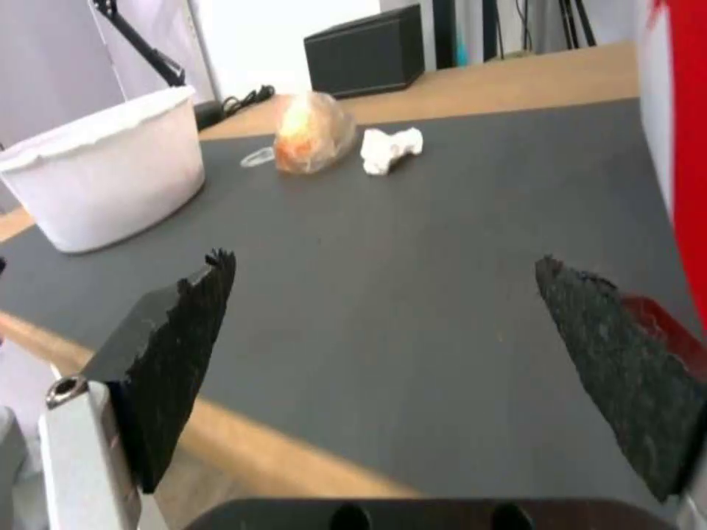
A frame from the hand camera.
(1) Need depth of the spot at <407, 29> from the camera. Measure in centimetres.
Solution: From where the picture was taken, the spot at <407, 29> is about 63.2 cm away.
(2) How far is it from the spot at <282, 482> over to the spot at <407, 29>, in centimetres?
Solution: The estimated distance from the spot at <407, 29> to the spot at <282, 482> is 61.3 cm.
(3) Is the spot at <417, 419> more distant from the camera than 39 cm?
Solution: No.
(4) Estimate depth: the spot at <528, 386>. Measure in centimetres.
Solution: The z-distance from the camera to the spot at <528, 386> is 18.0 cm.
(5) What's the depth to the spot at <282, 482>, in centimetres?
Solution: The camera depth at the spot at <282, 482> is 18.2 cm.
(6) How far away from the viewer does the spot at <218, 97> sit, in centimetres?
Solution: The camera sees the spot at <218, 97> at a depth of 107.0 cm.
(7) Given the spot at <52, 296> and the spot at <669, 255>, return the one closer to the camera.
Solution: Between the spot at <52, 296> and the spot at <669, 255>, the one more in the foreground is the spot at <669, 255>.
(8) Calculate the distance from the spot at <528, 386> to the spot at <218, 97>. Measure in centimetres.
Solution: The distance of the spot at <528, 386> from the spot at <218, 97> is about 110.4 cm.
